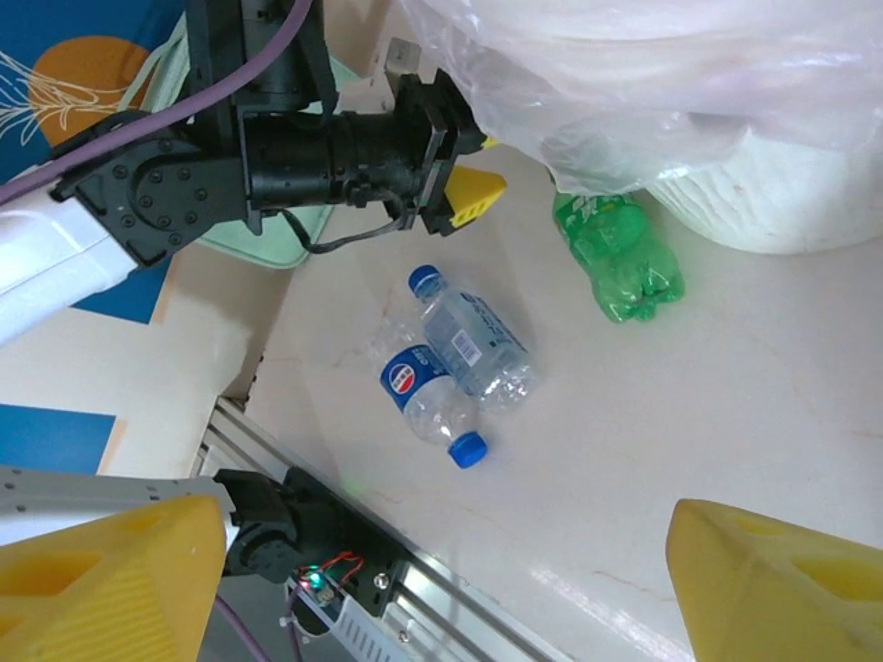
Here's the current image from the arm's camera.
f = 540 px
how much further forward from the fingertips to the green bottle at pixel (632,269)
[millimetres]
289 millimetres

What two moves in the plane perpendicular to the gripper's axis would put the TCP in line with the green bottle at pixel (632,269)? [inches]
right 5.2 inches, down 2.3 inches

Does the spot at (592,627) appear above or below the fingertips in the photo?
below

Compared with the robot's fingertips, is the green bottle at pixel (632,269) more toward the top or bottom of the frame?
top

